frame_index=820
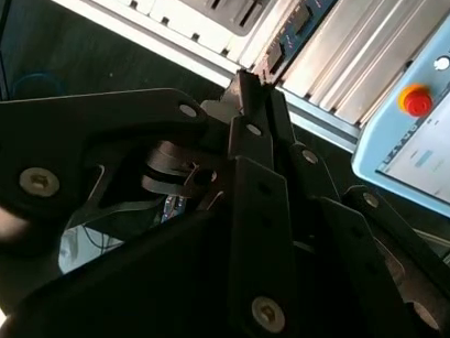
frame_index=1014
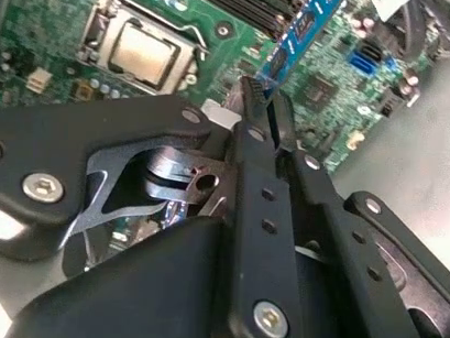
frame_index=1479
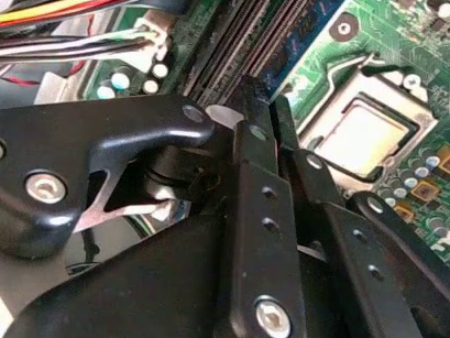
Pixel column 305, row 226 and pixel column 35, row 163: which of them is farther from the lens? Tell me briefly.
Pixel column 305, row 226.
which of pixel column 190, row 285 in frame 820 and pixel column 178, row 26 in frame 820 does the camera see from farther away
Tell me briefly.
The farther one is pixel column 178, row 26 in frame 820.
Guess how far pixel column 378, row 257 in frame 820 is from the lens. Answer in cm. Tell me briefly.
Depth: 9.4 centimetres.
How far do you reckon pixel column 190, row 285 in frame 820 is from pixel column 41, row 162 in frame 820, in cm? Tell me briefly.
roughly 3.5 centimetres
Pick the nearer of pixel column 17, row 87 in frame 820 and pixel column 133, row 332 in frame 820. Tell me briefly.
Pixel column 133, row 332 in frame 820 is the nearer one.
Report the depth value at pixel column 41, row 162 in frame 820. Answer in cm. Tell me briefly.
Its depth is about 7.9 centimetres.
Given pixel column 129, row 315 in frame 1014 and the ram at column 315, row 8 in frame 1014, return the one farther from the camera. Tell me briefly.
The ram at column 315, row 8 in frame 1014 lies farther out.
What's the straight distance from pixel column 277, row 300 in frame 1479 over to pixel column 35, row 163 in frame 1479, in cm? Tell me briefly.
roughly 4.8 centimetres
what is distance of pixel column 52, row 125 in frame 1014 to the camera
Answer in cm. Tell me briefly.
9.0 centimetres, roughly.
